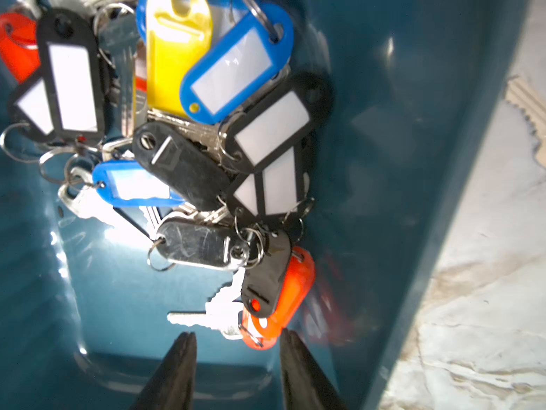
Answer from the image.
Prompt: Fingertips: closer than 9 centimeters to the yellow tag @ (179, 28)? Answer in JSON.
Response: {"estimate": false}

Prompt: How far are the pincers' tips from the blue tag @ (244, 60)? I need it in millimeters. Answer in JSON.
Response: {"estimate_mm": 102}

